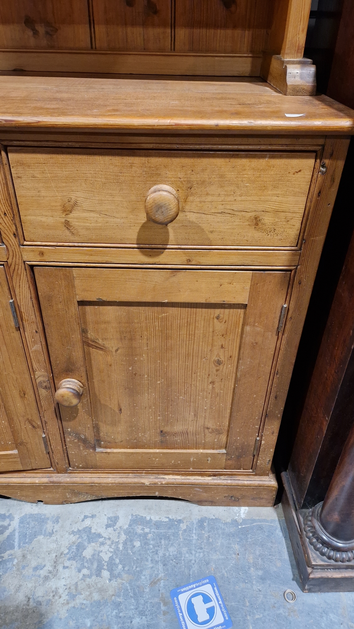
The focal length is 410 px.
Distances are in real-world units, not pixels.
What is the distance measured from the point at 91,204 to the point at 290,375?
55 centimetres

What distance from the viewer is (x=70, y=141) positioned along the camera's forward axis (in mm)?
657

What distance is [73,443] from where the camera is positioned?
3.34 ft

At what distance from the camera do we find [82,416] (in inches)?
38.0

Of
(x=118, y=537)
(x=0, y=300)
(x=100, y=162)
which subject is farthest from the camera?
(x=118, y=537)

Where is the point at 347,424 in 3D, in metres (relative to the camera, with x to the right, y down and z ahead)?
(0.36, 0.23, 0.86)

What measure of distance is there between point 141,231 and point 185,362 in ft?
1.02

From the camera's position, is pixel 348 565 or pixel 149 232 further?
pixel 348 565

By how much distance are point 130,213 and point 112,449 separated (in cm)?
61

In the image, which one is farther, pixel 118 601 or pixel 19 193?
pixel 118 601

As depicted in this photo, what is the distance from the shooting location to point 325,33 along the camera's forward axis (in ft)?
2.79

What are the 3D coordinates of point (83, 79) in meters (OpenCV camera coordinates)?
(-0.20, -0.50, 0.88)

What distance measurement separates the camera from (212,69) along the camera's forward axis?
94 centimetres

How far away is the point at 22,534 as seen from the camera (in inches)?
41.1

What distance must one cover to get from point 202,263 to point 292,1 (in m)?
0.49

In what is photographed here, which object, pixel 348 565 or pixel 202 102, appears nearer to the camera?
pixel 202 102

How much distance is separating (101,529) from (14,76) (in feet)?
3.57

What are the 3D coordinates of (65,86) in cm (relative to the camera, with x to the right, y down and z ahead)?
(-22, -45, 81)

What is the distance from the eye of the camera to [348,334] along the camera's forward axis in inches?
30.1

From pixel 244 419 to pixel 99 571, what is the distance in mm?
496

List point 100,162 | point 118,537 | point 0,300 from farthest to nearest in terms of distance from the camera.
1. point 118,537
2. point 0,300
3. point 100,162

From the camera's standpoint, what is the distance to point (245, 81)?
894 millimetres

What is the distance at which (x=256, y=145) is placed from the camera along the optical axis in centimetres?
66
